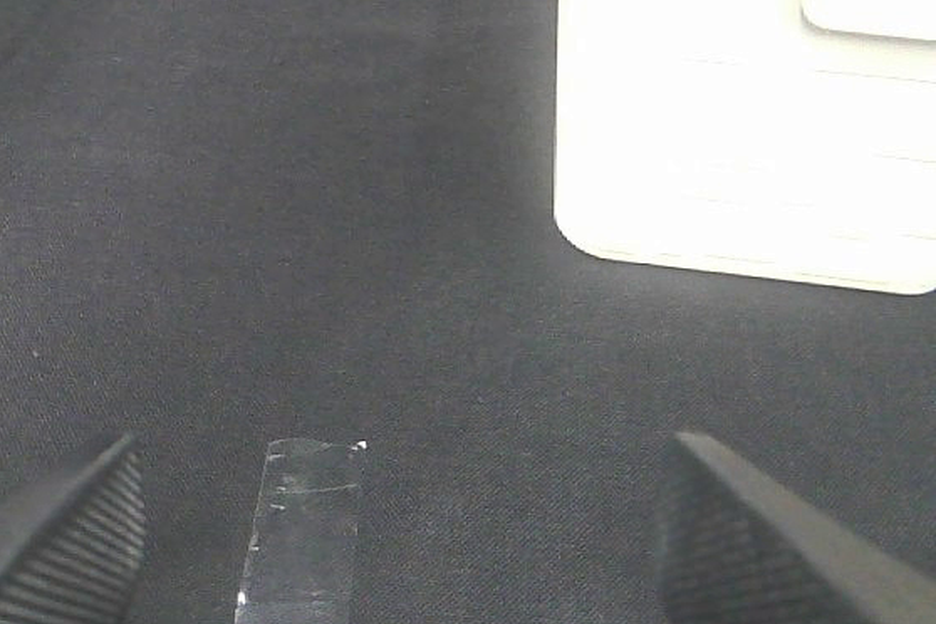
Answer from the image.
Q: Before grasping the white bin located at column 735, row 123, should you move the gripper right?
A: Yes.
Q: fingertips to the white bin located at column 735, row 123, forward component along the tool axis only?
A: Approx. 25.8 cm.
